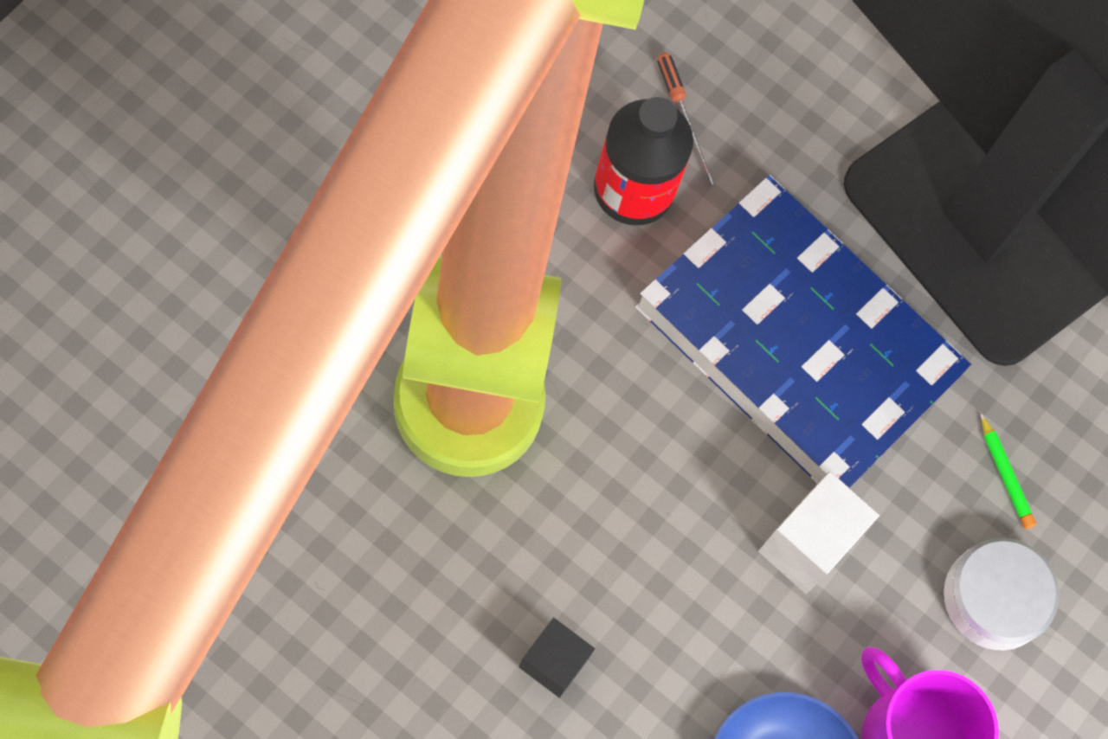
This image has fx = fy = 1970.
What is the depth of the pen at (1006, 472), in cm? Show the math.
Physical span ≈ 10.0 cm
Edges: (981, 414), (1030, 527)
Apparent span = √((1030 − 981)² + (527 − 414)²) = 123 px
Depth = focal length × physical span ÷ apparent span = 1970 × 10.0 ÷ 123 = 160.2 cm
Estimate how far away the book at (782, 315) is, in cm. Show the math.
Physical span ≈ 22.7 cm
Edges: (701, 237), (903, 432)
Apparent span = √((903 − 701)² + (432 − 237)²) = 281 px
Depth = focal length × physical span ÷ apparent span = 1970 × 22.7 ÷ 281 = 159.1 cm
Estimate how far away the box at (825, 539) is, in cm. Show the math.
Physical span ≈ 5.0 cm
Edges: (794, 511), (843, 555)
Apparent span = √((843 − 794)² + (555 − 511)²) = 66 px
Depth = focal length × physical span ÷ apparent span = 1970 × 5.0 ÷ 66 = 149.2 cm
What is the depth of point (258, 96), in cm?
165.4
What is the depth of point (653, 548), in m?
1.561
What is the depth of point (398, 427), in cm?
156.2
